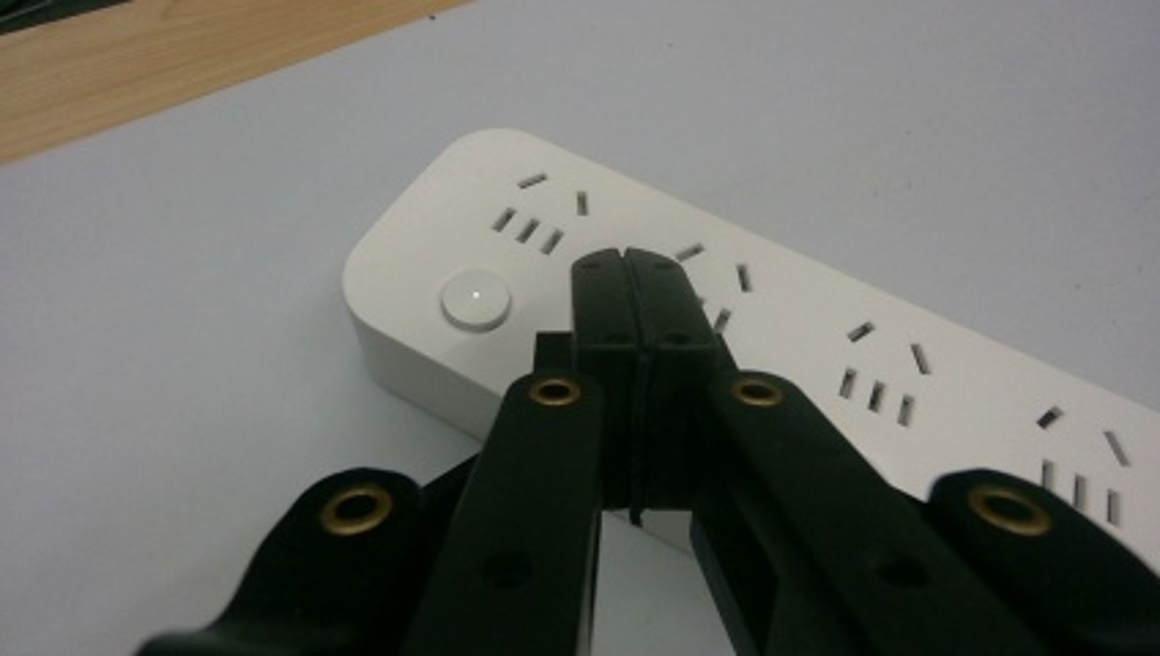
Depth to the white power strip, please. (in cm) Just the number.
=> 12.6
How distant is the white power strip at <945, 403> from the round button at <477, 296> in cm? Just the number.
=> 10.2
Is the round button's width under 4 centimeters? Return a boolean.
=> True
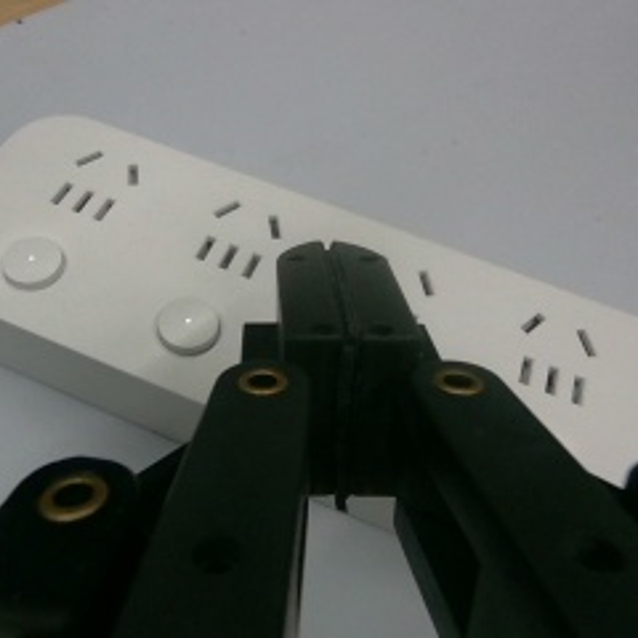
Depth to the power strip, please. (in cm) Just the number.
=> 14.6
How distant is the round button at <187, 322> from the power strip at <97, 251> in cm? Just the number.
=> 3.2
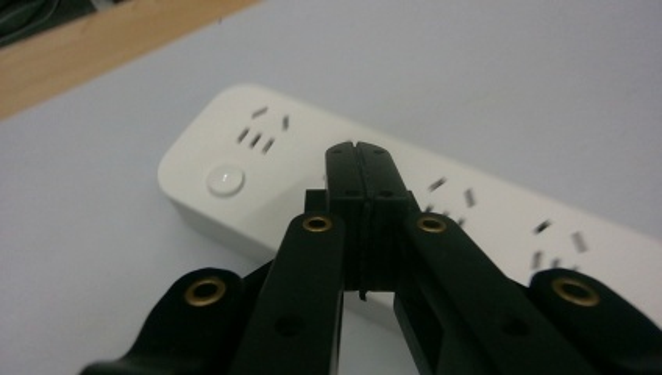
Depth to the white power strip, please. (in cm) Just the number.
=> 14.2
How distant is the white power strip at <242, 164> from the round button at <224, 178> in cm? Just the number.
=> 1.0
